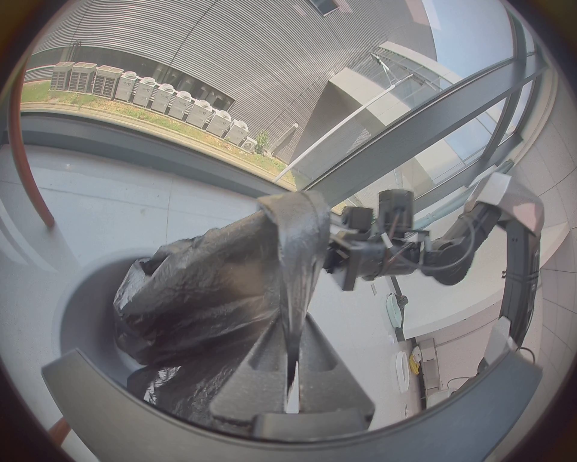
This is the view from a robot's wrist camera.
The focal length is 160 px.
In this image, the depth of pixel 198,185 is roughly 486 millimetres.
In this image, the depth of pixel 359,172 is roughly 679 millimetres.
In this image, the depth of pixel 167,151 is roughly 384 millimetres.
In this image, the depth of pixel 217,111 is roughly 421 millimetres.
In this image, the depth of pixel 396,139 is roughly 561 millimetres.
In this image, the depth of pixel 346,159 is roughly 719 millimetres.
